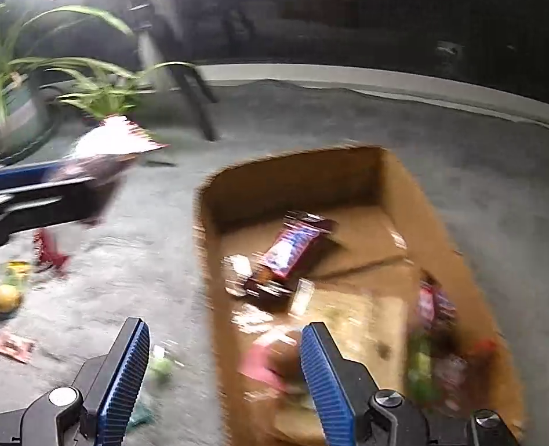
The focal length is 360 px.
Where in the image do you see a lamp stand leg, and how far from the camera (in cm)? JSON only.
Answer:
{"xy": [197, 103], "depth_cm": 39.4}

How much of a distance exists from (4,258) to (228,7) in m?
0.444

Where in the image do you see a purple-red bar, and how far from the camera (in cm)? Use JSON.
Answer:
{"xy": [293, 245], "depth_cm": 27.8}

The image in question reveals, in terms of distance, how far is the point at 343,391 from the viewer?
0.267ft

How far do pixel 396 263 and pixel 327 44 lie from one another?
1.141ft

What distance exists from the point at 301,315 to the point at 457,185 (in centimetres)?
24.4

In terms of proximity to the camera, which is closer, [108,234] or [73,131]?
[108,234]

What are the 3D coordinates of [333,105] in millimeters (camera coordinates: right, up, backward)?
(81, 157, -459)

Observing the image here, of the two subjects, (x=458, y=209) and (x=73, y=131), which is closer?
(x=458, y=209)

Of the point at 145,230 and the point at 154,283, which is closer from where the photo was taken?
the point at 154,283

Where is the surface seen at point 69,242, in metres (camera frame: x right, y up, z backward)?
(-0.208, -0.019, -0.323)

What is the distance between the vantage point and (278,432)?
0.181m

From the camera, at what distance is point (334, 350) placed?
99 millimetres

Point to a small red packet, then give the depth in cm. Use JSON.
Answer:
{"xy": [14, 347], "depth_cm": 24.5}

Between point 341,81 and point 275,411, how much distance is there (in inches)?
17.24

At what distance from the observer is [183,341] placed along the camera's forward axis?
10.08 inches

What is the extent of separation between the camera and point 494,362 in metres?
0.185

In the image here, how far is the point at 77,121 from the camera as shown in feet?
1.593

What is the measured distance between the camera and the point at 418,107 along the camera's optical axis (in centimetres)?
45.7

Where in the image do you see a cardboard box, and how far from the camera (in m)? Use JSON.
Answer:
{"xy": [388, 173], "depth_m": 0.304}

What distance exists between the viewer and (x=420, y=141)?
405 mm
